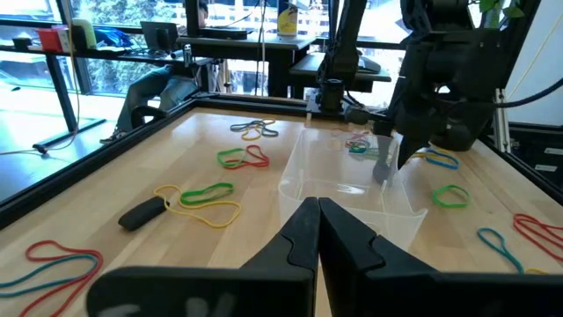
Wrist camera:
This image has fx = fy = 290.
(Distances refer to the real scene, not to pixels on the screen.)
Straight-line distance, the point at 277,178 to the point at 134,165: 0.23 m.
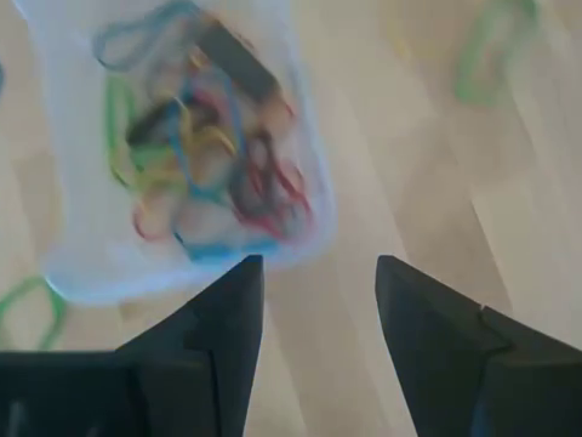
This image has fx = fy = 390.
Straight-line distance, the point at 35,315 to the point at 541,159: 0.34 m.
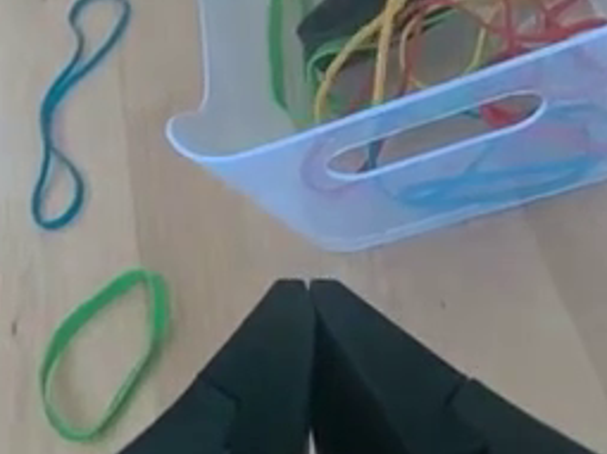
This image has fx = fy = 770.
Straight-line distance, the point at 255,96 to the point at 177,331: 0.10 m.
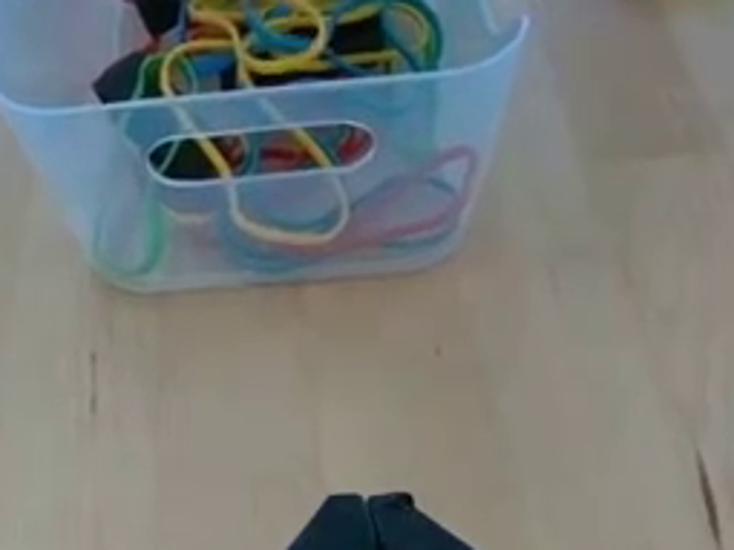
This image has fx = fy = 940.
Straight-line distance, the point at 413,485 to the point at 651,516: 0.06 m.
